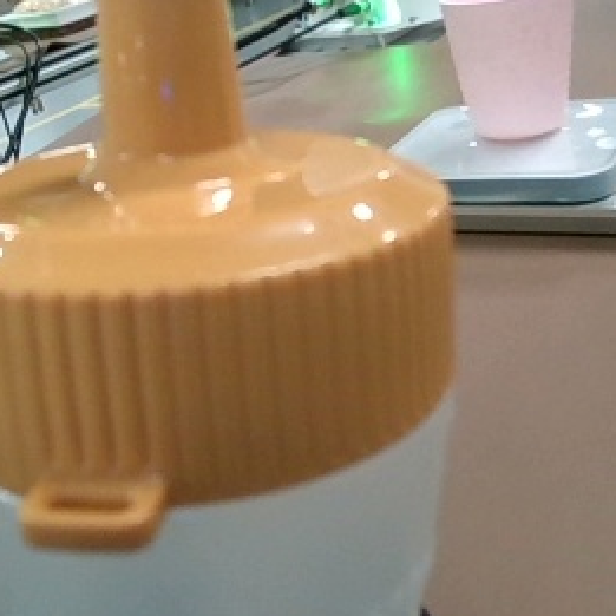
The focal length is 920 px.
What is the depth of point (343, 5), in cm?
115.3
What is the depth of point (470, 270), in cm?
48.1
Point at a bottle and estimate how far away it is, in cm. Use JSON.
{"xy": [180, 324], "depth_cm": 7.1}
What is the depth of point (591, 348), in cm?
39.0
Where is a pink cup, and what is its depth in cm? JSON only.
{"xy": [506, 24], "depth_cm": 50.9}
